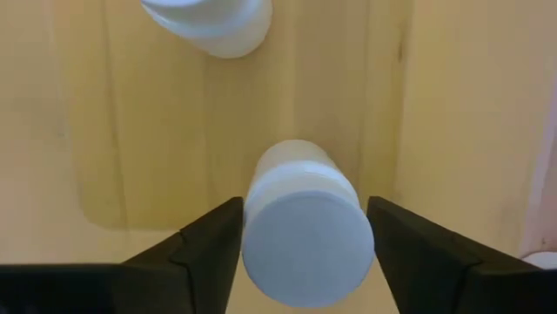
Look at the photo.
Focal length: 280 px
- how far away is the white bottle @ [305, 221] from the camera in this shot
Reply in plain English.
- The white bottle @ [305, 221] has a depth from the camera of 2.9 inches.
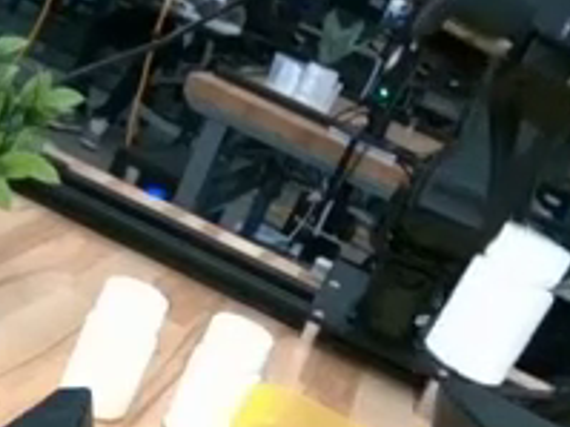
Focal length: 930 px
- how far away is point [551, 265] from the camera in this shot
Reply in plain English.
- Point [551, 265] has a depth from the camera of 17.8 inches.
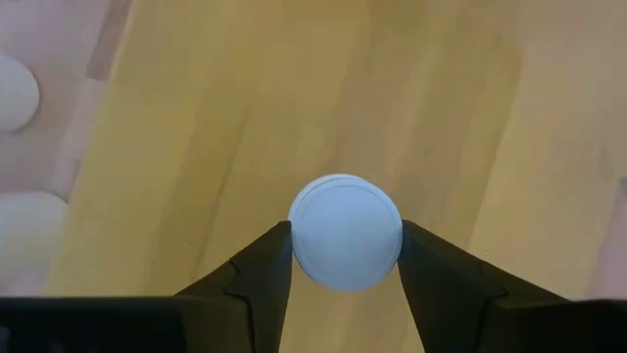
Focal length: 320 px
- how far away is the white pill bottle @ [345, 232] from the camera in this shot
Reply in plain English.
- The white pill bottle @ [345, 232] has a depth from the camera of 4.0 inches.
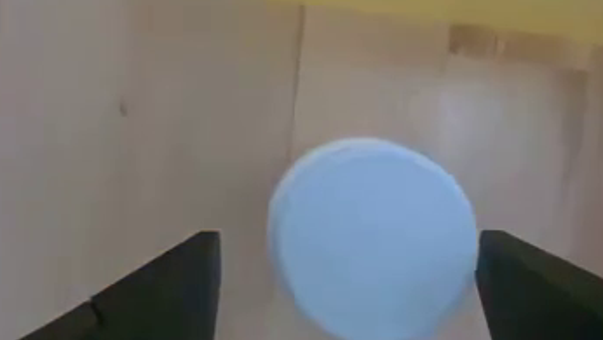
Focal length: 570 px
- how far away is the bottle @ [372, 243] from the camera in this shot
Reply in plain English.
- The bottle @ [372, 243] has a depth from the camera of 3.9 inches.
